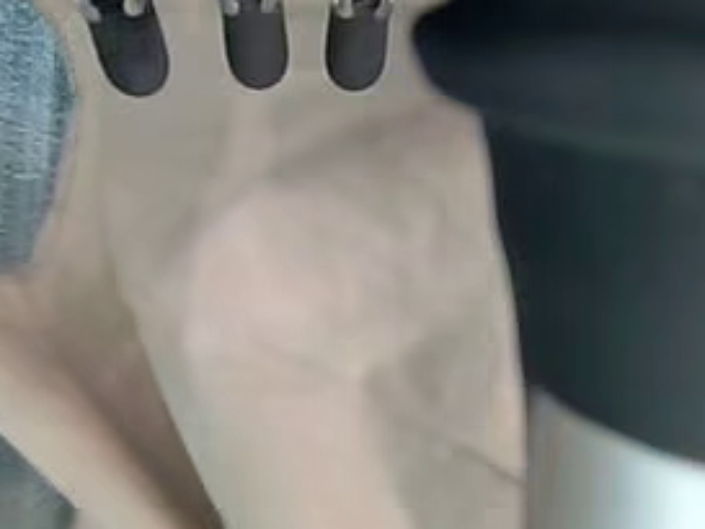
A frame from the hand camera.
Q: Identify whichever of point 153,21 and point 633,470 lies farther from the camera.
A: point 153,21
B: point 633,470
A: A: point 153,21
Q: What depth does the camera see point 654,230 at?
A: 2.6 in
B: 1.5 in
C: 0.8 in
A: A: 2.6 in
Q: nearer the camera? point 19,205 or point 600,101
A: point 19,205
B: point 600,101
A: B: point 600,101
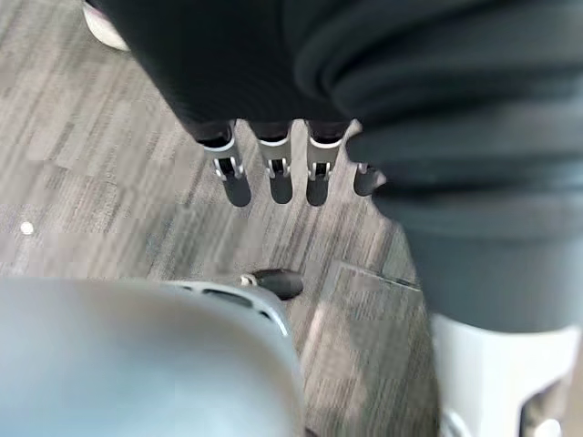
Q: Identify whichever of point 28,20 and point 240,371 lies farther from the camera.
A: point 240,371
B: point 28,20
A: B: point 28,20
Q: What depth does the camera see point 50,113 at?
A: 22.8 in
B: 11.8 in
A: A: 22.8 in
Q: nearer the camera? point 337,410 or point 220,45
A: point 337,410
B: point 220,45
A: B: point 220,45
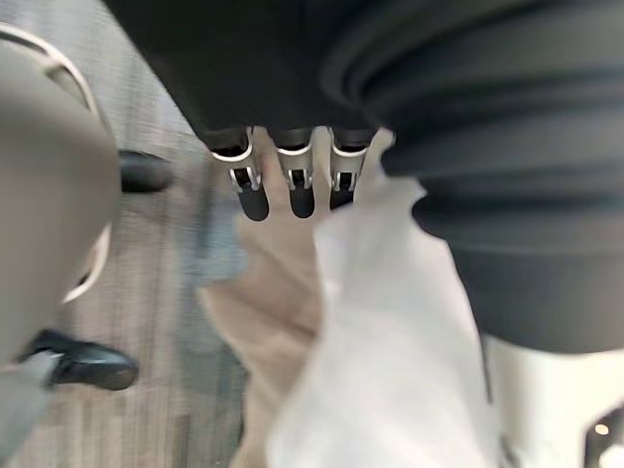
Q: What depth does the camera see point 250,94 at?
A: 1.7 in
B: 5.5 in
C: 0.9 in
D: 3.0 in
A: D: 3.0 in
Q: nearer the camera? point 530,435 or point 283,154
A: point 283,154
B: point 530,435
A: B: point 530,435
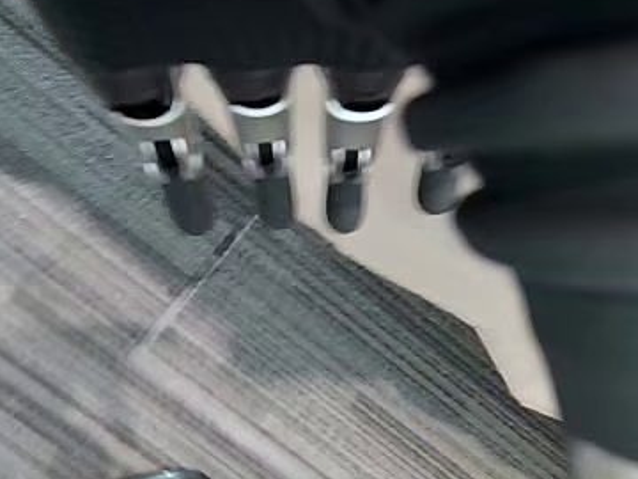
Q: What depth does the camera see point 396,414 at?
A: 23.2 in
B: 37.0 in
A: A: 23.2 in
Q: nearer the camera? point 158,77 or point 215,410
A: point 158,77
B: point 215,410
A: A: point 158,77
